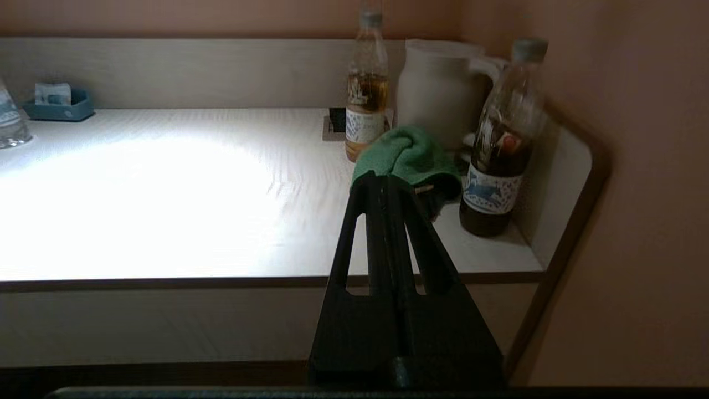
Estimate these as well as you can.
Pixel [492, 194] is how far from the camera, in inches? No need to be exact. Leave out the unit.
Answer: 17
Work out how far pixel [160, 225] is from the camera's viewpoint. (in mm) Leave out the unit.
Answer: 467
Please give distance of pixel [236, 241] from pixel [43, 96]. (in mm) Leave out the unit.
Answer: 634
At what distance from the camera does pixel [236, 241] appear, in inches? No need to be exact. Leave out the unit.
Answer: 18
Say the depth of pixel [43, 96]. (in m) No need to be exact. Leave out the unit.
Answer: 0.73
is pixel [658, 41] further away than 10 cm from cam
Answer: Yes.
